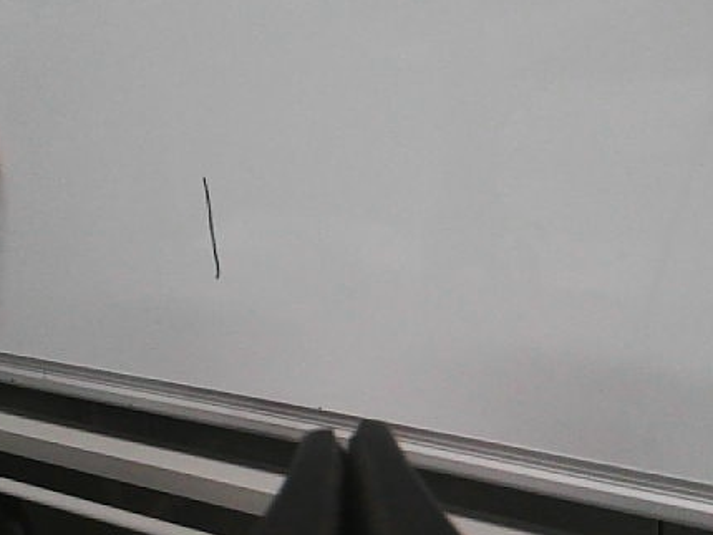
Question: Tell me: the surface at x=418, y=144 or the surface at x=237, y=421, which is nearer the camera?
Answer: surface at x=418, y=144

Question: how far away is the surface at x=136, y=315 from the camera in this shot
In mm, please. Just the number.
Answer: 408

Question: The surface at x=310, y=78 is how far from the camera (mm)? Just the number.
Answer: 312

